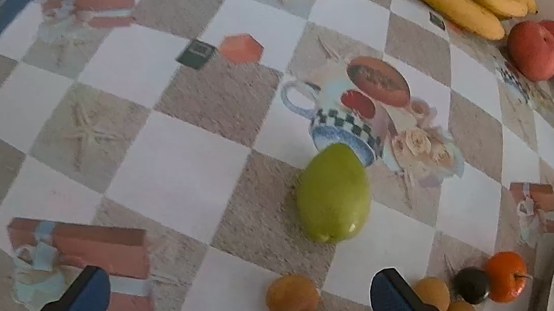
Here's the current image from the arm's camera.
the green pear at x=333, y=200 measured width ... 4.0 centimetres
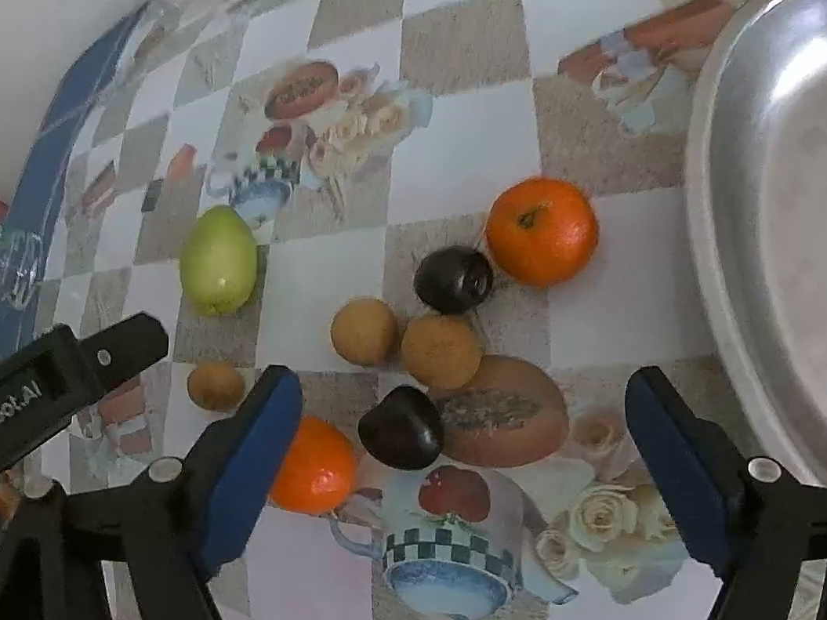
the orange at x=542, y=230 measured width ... 3.6 centimetres
